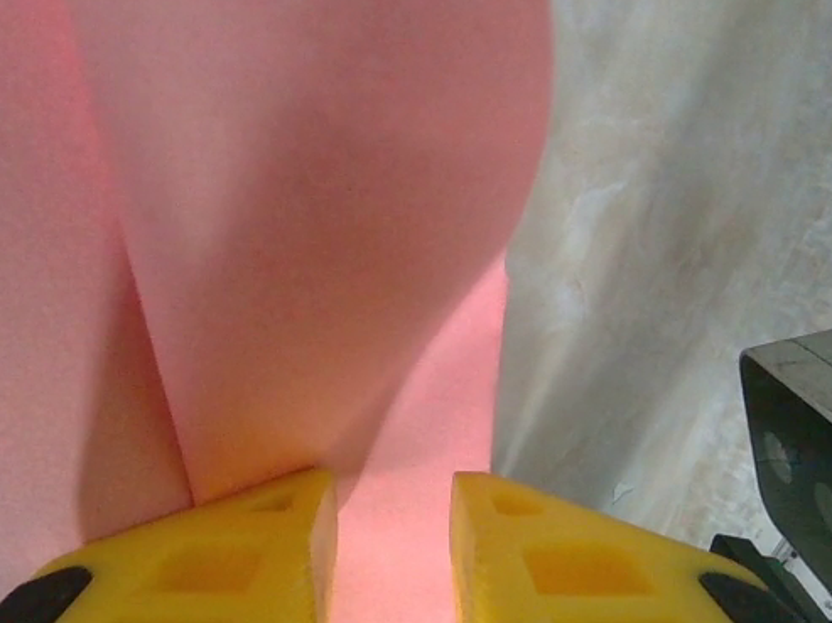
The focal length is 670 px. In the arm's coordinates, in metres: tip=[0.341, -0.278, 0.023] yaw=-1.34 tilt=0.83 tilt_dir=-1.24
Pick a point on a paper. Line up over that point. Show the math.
Paper: at (280, 154)
Spot straight below the gripper: (371, 489)
Offset right in the image ≈ -0.012 m
Offset up in the image ≈ 0.051 m
Image right, in the arm's axes = (cos(yaw), sin(yaw)) = (cos(-1.34), sin(-1.34)) = (0.229, -0.973)
Image up, in the arm's axes = (-sin(yaw), cos(yaw)) = (0.973, 0.229)
Move = offset right × image right + offset up × image up = -0.012 × (0.229, -0.973) + 0.051 × (0.973, 0.229) = (0.047, 0.023) m
Goal = tip + move = (0.341, -0.278) + (0.047, 0.023) = (0.388, -0.255) m
Length of the move = √(0.047² + 0.023²) = 0.052 m
Lined up to begin with (within 0.02 m)? 0.052 ≥ 0.02, so no
